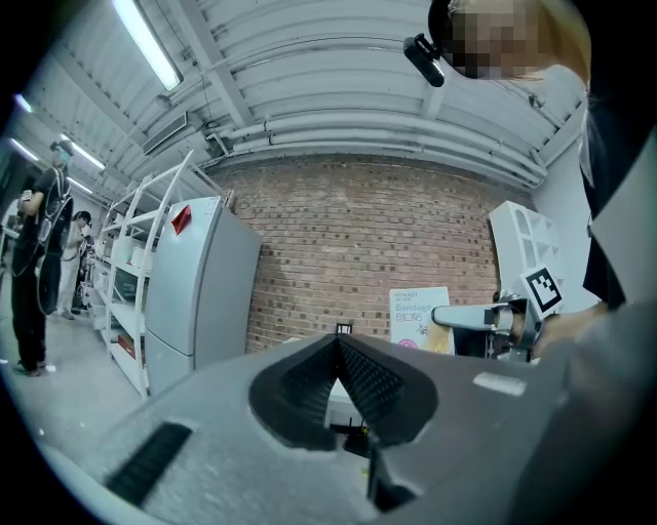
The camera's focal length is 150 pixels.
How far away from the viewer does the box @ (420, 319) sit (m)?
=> About 0.198 m
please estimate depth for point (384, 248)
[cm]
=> About 118.3 cm
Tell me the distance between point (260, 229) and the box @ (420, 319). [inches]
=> About 56.1 in
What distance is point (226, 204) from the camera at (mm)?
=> About 1355 mm
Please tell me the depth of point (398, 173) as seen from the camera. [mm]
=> About 1356 mm
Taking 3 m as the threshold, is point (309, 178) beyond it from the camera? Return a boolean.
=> False
